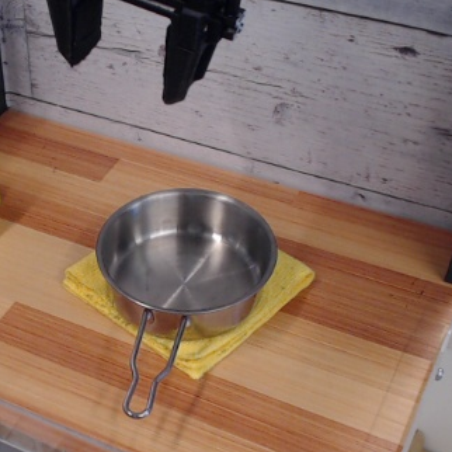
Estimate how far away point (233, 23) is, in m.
0.361
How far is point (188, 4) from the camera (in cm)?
35.9
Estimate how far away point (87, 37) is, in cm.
41.7
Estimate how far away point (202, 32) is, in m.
0.363
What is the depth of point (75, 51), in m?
0.412
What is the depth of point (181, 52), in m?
0.372
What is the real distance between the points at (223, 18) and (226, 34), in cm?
0.7
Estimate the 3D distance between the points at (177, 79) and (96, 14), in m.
0.062
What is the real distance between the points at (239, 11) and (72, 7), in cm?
7.8
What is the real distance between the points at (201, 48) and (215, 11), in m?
0.016
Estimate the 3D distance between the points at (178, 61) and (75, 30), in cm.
5.9
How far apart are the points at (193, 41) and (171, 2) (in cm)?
2.1
